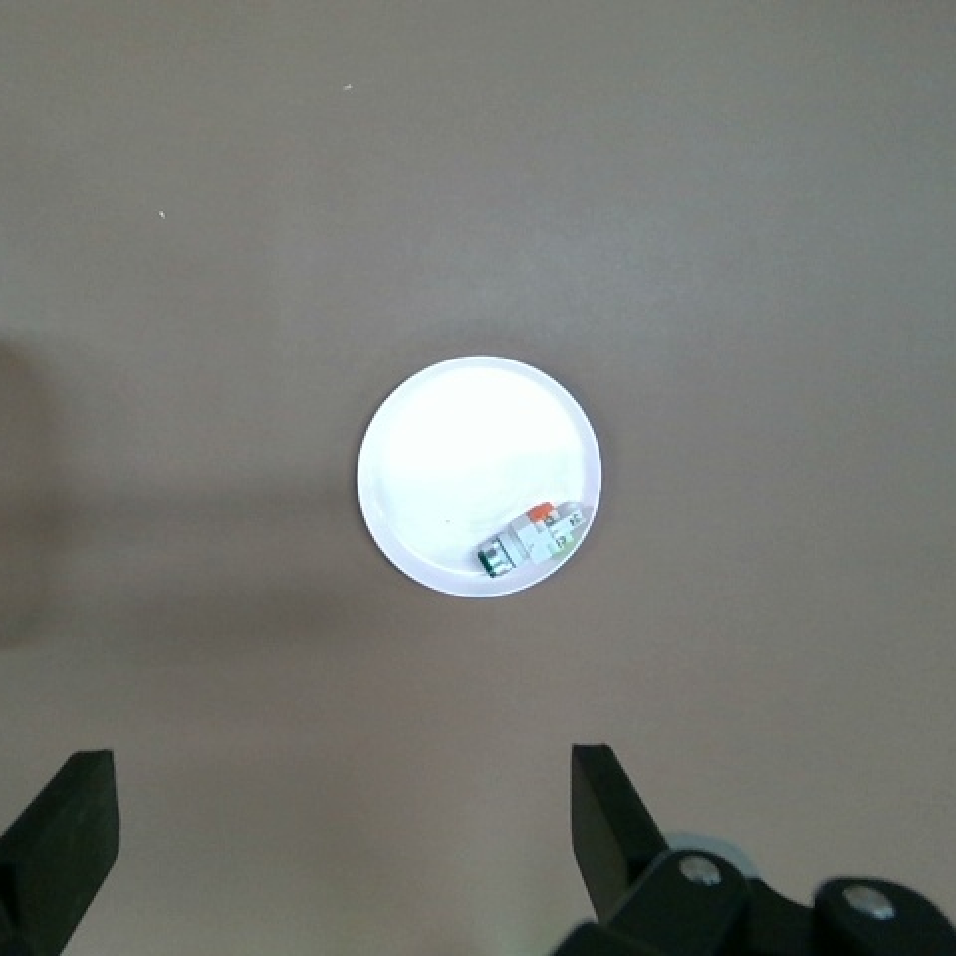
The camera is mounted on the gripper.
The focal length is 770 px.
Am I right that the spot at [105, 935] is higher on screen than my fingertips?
No.
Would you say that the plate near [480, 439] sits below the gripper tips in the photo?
No.
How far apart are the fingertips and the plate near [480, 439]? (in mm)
About 447 millimeters.
